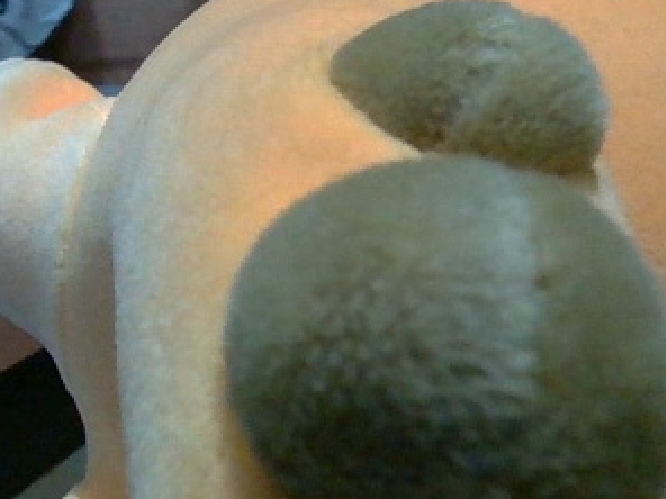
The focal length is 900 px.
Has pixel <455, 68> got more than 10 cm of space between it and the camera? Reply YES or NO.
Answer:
NO
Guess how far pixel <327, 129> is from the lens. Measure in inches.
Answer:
2.7
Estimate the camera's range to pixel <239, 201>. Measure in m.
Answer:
0.068
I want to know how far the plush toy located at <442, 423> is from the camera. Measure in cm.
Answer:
5.2
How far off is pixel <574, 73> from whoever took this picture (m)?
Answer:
0.068
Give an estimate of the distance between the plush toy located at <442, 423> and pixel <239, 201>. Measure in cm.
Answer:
2.5
